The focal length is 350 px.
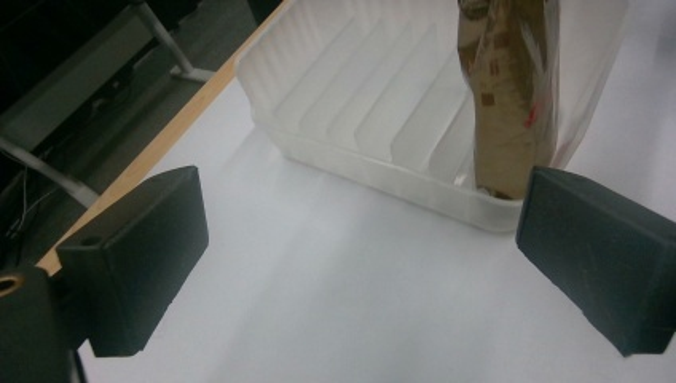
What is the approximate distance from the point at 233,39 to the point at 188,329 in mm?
1943

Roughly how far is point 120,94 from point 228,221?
1.99m

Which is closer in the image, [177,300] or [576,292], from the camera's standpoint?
[576,292]

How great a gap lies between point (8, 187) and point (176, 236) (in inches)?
77.64

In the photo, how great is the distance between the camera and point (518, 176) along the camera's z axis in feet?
0.58

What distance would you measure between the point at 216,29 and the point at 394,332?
7.260 feet

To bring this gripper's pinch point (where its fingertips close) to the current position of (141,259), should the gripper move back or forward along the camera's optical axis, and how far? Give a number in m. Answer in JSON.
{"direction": "back", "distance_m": 0.042}

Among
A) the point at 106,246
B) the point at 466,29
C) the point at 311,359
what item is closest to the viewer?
the point at 106,246

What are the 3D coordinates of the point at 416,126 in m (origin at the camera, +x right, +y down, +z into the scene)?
(0.067, -0.055, 0.294)

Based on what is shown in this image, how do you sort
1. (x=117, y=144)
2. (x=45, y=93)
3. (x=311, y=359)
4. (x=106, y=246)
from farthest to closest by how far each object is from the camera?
(x=117, y=144)
(x=45, y=93)
(x=311, y=359)
(x=106, y=246)

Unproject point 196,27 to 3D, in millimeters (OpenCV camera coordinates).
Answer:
(-863, -1000, 2100)

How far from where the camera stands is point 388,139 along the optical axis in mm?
297

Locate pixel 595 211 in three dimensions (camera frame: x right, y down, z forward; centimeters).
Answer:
(5.3, 0.4, 7.1)

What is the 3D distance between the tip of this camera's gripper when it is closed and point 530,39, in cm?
8.9

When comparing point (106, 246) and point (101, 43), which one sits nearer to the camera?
point (106, 246)

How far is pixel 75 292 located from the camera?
62 mm

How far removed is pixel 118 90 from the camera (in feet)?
6.04

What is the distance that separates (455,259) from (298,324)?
113mm

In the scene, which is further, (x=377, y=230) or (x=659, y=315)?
(x=377, y=230)

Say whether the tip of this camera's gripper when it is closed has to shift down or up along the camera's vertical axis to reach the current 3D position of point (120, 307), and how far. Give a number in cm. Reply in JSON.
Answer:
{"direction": "down", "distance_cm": 1.9}

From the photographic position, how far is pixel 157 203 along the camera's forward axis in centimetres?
7.5

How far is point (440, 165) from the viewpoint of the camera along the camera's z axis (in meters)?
0.27

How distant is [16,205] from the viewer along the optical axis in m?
1.51

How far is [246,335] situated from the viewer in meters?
0.24

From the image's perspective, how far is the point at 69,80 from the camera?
4.452 ft

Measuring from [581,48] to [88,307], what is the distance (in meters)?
0.29

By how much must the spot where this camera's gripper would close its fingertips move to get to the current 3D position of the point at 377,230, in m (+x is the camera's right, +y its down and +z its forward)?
(0.019, 0.027, 0.145)
